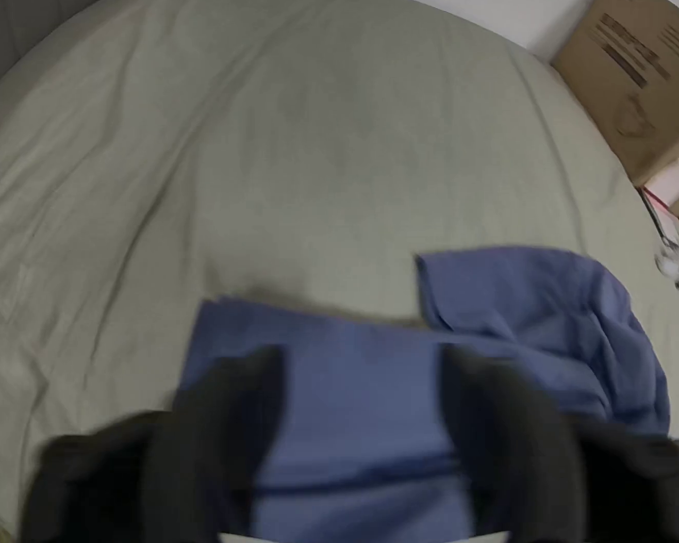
### If I'm looking through this camera, how far away is the spot at pixel (583, 64)?
By my estimate, the spot at pixel (583, 64) is 0.554 m from the camera.

### How far away does the spot at pixel (267, 84) sit from the point where this was shot?
The spot at pixel (267, 84) is at a depth of 0.281 m.

### From the camera's point of view, which is nearer: the spot at pixel (570, 348) or the spot at pixel (564, 116)?
In the comparison between the spot at pixel (570, 348) and the spot at pixel (564, 116), the closer to the camera is the spot at pixel (570, 348).

### How do the spot at pixel (364, 28) and the spot at pixel (470, 183) compare, which is closer to the camera?
Of the two, the spot at pixel (364, 28) and the spot at pixel (470, 183), the one nearest the camera is the spot at pixel (470, 183).

